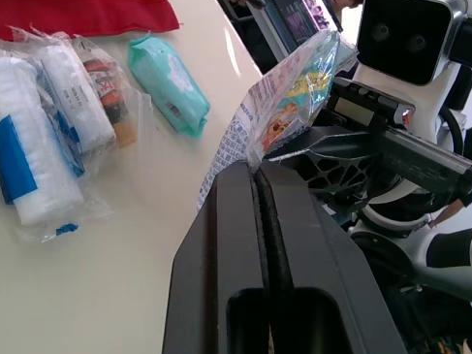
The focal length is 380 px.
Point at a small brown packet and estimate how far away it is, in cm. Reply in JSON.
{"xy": [110, 89], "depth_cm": 26.8}
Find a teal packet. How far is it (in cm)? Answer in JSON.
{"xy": [167, 87], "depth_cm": 34.2}
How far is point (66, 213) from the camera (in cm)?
19.2
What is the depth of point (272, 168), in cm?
9.4
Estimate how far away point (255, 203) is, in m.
0.077
